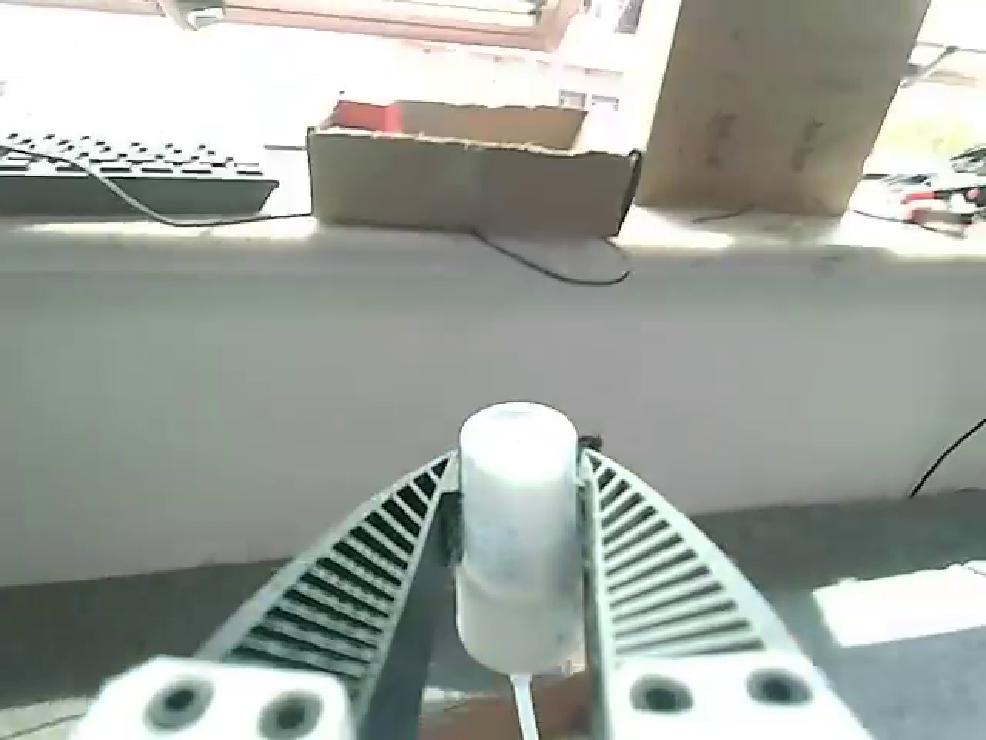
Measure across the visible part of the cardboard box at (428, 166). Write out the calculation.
Actual span ≈ 22.1 cm
Opposite edges: (309, 161), (634, 176)
Span in pixels = √((634 − 309)² + (176 − 161)²) = 325 px
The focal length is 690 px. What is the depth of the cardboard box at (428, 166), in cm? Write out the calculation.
Distance = focal length × actual span / span in pixels = 690 × 22.1 / 325 = 46.9 cm
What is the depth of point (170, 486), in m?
0.485
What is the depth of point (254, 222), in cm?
45.3
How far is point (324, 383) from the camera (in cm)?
48.0
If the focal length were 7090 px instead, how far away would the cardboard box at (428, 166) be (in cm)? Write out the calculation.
Distance = focal length × actual span / span in pixels = 7090 × 22.1 / 325 = 482.1 cm
